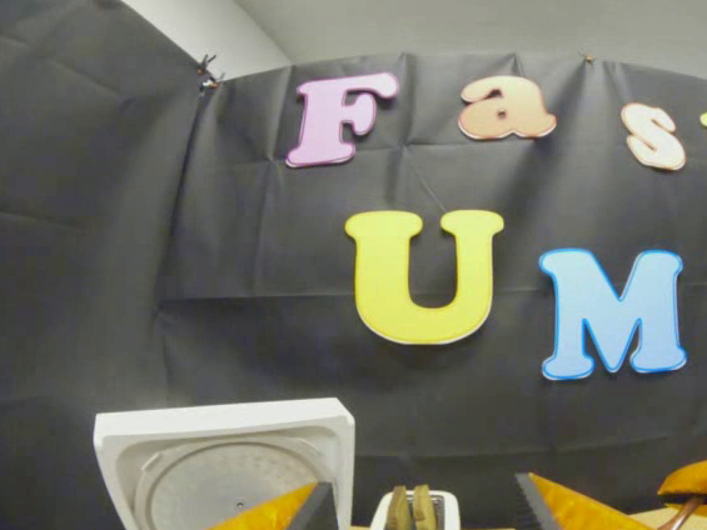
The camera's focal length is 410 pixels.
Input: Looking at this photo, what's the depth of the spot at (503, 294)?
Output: 842 mm
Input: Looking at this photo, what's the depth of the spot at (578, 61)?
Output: 941 mm
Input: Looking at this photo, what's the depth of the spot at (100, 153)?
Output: 818 mm
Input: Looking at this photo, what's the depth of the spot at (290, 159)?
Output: 1068 mm
